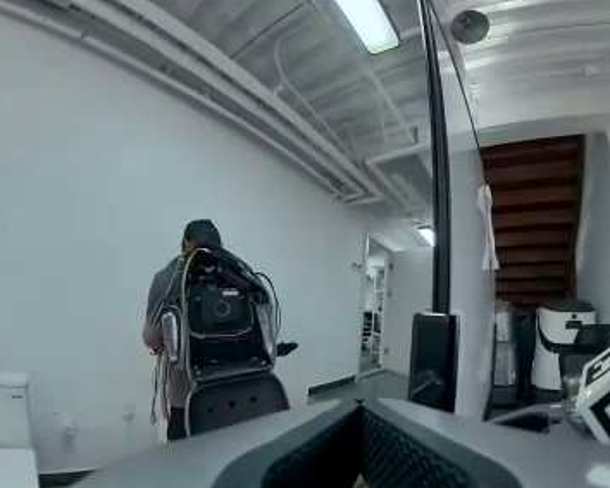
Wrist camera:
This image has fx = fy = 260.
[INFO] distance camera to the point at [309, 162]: 267.6 centimeters.
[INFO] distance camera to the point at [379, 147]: 248.5 centimeters.
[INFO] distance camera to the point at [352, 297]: 321.8 centimeters.
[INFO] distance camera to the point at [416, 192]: 297.2 centimeters.
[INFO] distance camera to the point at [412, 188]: 292.3 centimeters.
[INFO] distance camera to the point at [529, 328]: 196.7 centimeters.
